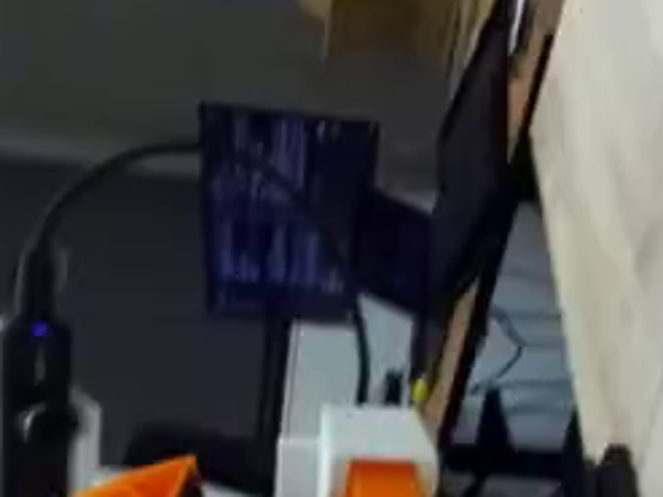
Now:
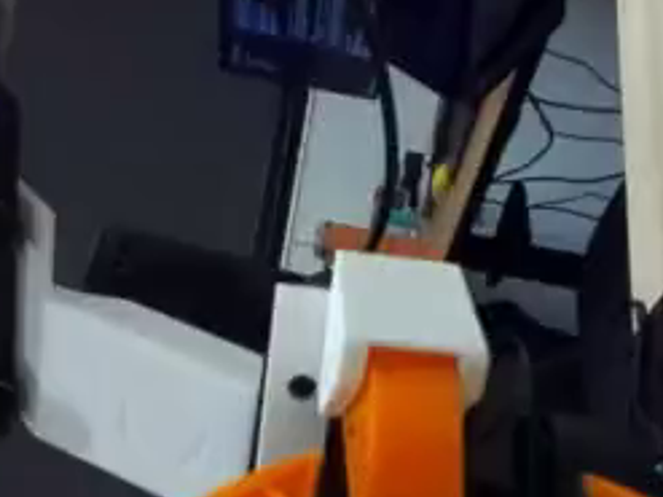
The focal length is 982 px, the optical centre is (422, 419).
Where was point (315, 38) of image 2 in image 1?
[293, 281]
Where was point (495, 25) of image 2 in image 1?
[451, 250]
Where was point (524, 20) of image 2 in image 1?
[475, 240]
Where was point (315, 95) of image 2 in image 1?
[297, 328]
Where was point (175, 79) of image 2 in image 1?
[167, 328]
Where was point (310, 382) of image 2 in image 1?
out of view
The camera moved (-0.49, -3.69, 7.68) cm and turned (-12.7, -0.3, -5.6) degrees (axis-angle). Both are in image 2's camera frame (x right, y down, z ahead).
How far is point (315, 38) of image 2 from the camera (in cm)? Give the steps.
In image 1: (293, 281)
Lens distortion: small
With the camera's turn undone = (293, 281) rotated by (12.7, 0.3, 5.6) degrees = (317, 36)
Shift in x = 317 − 315 = 2 px, too small to triangulate
Estimated depth ≈ 202.0 cm
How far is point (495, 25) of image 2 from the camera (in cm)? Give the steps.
In image 1: (451, 250)
Lens distortion: small
With the camera's turn undone = (451, 250) rotated by (12.7, 0.3, 5.6) degrees = (487, 18)
Shift in x = 487 − 495 = -8 px, too small to triangulate
Estimated depth ≈ 114.0 cm
